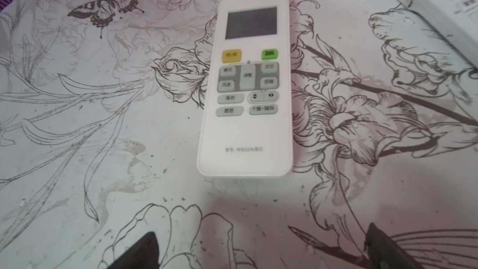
> how far ahead along the gripper direction is the white plastic remote control at (245, 142)
Give it in centimetres.
4 cm
